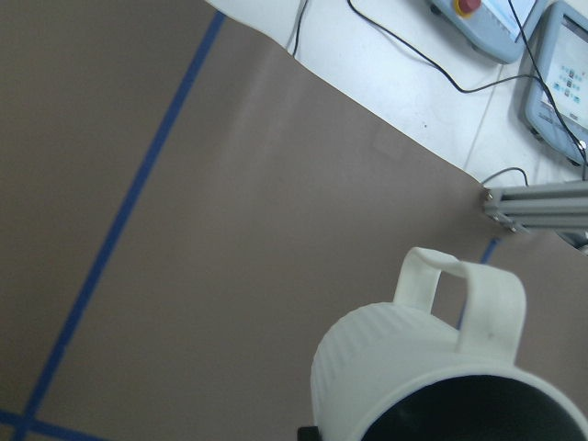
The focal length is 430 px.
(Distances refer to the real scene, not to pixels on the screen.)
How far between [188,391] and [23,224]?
0.209m

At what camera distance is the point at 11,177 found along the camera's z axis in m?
0.350

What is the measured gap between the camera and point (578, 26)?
0.699m

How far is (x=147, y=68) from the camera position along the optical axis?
38.6 centimetres

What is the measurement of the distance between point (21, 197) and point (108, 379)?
175 millimetres

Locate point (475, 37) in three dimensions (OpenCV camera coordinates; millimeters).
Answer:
(263, -271, 621)

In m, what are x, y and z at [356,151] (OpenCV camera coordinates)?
(0.068, -0.079, 0.468)

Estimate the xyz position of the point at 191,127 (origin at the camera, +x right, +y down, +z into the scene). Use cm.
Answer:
(-9.7, -9.0, 40.2)

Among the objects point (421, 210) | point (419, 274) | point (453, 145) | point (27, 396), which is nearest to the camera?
point (419, 274)

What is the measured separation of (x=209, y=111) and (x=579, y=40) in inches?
25.81

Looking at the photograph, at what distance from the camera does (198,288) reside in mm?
408

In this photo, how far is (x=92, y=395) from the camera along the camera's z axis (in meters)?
0.375

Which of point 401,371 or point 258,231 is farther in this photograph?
point 258,231

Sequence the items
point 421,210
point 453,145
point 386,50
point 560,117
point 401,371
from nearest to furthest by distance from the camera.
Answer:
point 401,371
point 421,210
point 386,50
point 453,145
point 560,117

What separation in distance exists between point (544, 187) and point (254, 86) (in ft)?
1.052

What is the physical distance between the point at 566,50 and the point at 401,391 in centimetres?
76.7

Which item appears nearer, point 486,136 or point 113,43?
point 113,43

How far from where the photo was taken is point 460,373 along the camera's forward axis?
13.8cm

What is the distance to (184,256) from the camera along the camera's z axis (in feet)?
1.320

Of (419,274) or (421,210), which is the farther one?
(421,210)

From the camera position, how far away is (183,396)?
1.326ft

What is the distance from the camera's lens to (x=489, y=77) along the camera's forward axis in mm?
663

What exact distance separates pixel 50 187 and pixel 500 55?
62.6 cm
